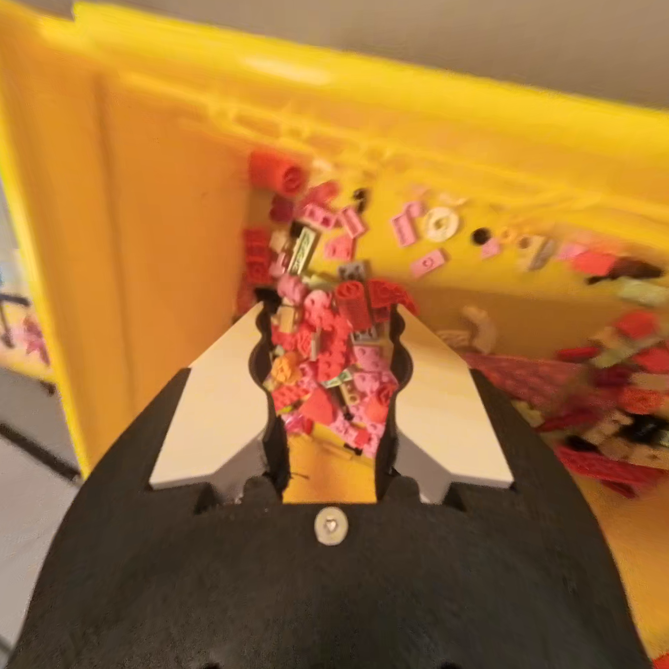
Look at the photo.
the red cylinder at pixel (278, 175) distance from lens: 138 mm
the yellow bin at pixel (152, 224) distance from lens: 119 mm
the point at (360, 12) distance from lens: 119 mm
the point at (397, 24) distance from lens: 117 mm
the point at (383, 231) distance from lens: 147 mm
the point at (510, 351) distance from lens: 149 mm
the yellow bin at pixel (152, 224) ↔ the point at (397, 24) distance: 133 mm
